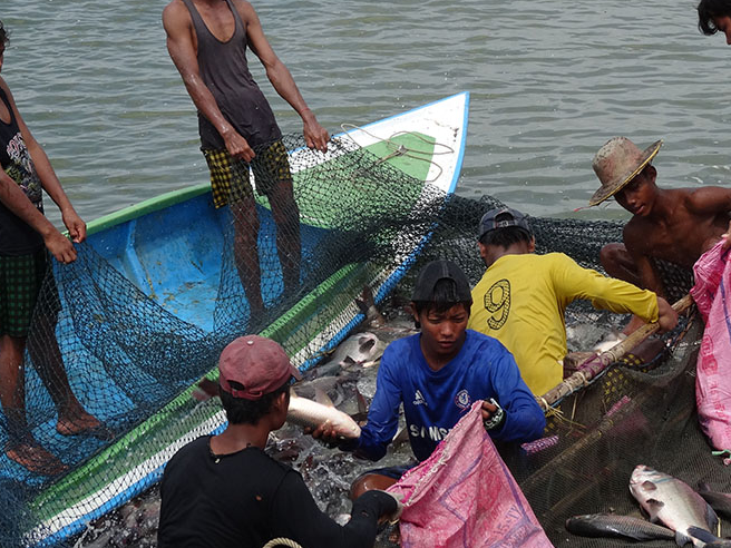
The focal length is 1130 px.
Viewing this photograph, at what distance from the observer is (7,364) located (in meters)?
5.81

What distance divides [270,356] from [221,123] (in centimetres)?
317

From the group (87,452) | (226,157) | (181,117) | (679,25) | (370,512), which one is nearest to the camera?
(370,512)

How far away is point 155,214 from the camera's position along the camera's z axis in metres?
7.90

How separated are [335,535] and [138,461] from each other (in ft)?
7.72

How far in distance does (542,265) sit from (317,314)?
7.40ft

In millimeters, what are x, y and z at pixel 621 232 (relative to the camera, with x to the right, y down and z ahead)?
(1635, -268, 7402)

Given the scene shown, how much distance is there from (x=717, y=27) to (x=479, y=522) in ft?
8.81

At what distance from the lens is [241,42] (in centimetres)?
690

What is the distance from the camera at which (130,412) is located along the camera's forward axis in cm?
589

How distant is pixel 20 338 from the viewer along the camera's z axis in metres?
5.80

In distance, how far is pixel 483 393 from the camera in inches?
178

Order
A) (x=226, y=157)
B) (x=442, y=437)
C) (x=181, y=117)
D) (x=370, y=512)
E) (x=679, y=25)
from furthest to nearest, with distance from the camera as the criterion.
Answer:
(x=679, y=25) > (x=181, y=117) > (x=226, y=157) > (x=442, y=437) > (x=370, y=512)

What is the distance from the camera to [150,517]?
560 cm

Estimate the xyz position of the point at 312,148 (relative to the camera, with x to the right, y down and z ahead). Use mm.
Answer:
(-332, -785, 7101)

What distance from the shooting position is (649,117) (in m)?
12.4

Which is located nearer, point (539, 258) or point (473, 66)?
point (539, 258)

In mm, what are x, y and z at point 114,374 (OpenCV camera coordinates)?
(-1358, 546, 6063)

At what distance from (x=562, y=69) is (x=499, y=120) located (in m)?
1.77

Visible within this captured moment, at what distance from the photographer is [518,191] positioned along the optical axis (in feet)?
35.4

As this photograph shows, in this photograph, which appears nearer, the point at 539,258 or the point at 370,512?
the point at 370,512

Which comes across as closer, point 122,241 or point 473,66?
point 122,241

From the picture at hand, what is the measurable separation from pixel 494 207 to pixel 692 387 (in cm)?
230
